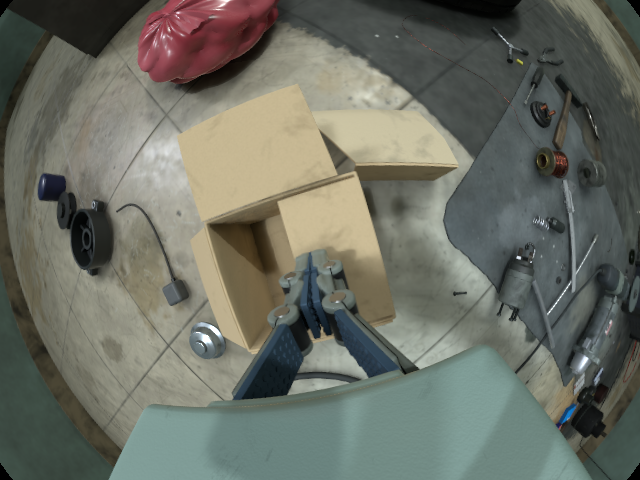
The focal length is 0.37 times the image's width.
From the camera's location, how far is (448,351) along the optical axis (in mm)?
313

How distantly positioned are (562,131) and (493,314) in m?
0.396

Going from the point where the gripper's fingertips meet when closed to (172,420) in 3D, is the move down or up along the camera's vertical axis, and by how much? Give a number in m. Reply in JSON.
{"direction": "down", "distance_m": 0.019}

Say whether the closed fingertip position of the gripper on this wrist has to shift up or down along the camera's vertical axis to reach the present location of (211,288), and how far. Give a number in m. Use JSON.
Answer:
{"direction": "down", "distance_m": 0.027}

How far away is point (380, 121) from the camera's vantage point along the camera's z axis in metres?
0.276

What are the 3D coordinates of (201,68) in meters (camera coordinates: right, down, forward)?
(-0.174, -0.251, 0.249)

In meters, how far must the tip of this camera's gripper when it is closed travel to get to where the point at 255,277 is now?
0.139

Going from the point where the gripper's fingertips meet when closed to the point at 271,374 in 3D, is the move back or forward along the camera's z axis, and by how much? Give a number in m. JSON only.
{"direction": "back", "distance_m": 0.088}

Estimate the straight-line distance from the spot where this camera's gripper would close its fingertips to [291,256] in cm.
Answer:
15.2

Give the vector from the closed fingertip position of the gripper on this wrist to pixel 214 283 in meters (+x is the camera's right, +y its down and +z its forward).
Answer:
(-0.103, 0.018, 0.049)

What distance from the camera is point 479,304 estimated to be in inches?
12.01

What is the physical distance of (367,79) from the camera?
29.5 centimetres

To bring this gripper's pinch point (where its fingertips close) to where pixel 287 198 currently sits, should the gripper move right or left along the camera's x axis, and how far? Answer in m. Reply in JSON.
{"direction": "left", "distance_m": 0.024}

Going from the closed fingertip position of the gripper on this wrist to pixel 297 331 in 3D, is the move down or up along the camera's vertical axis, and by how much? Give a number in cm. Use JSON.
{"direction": "down", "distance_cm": 1.8}

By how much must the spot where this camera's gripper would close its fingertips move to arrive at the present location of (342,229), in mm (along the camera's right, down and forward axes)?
(22, -34, 26)

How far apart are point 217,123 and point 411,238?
0.892ft

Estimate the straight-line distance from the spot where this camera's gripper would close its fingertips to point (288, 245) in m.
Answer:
0.153

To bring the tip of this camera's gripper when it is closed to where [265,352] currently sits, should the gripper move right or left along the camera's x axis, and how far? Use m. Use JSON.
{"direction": "left", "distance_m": 0.018}

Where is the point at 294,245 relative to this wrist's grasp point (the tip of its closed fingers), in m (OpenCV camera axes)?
(-0.018, -0.021, 0.031)

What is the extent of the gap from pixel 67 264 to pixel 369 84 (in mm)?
811
